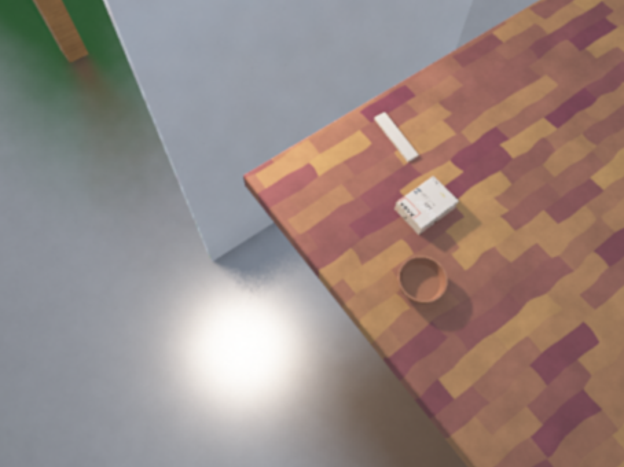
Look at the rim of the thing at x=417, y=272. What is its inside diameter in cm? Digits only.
6
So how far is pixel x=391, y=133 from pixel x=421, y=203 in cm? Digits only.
12
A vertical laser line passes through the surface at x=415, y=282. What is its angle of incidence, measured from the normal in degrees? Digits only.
0
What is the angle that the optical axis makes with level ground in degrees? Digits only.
64
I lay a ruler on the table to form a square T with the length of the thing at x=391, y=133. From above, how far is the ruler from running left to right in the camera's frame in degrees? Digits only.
32
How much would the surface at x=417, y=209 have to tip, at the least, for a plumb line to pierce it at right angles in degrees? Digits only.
1
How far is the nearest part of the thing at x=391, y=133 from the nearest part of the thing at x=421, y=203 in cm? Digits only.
4
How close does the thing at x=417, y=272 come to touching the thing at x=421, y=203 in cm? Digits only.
4
